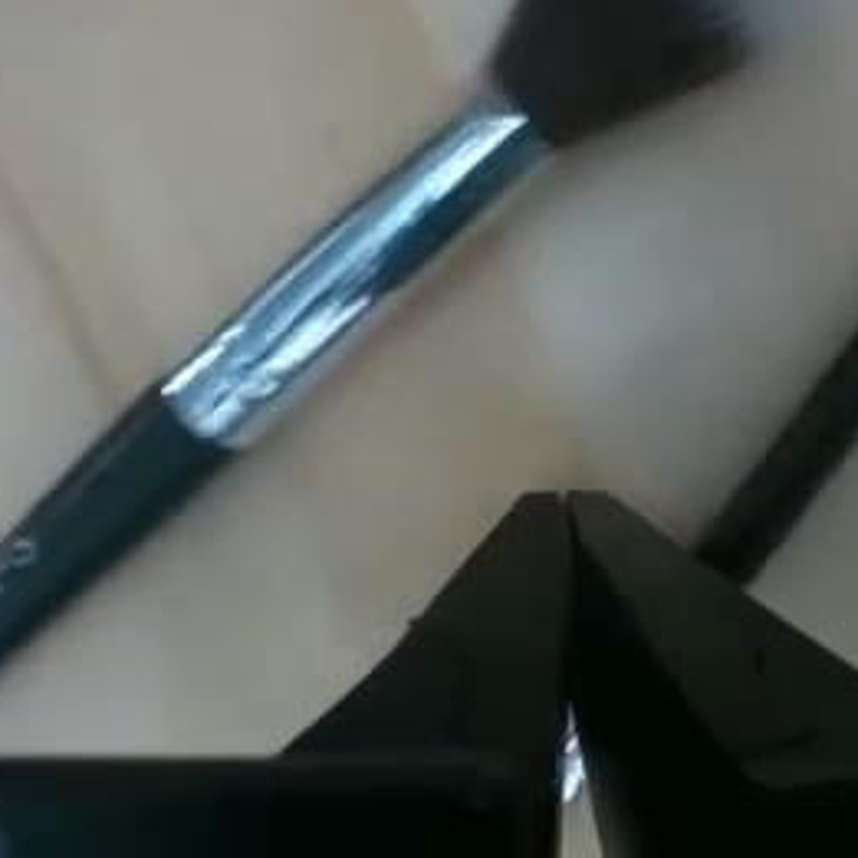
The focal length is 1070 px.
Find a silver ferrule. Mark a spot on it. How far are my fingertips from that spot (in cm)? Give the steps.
Where the fingertips would meet: at (583, 542), depth ≈ 11.0 cm
Silver ferrule: at (254, 363), depth ≈ 10.4 cm
Forward = object depth - fingertip depth = 10.4 - 11.0 = -0.6 cm
Right of the fingertips ≈ -3.3 cm
Down from the fingertips ≈ -1.8 cm
Distance = √(forward² + right² + down²) = √((-0.6)² + (-3.3)² + (-1.8)²) = 3.8 cm
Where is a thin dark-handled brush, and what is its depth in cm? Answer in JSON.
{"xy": [649, 1], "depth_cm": 9.4}
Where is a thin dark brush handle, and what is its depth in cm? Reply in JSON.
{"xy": [816, 442], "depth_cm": 9.3}
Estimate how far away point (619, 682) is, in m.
0.08
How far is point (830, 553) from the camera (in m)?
0.10
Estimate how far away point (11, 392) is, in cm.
11.8
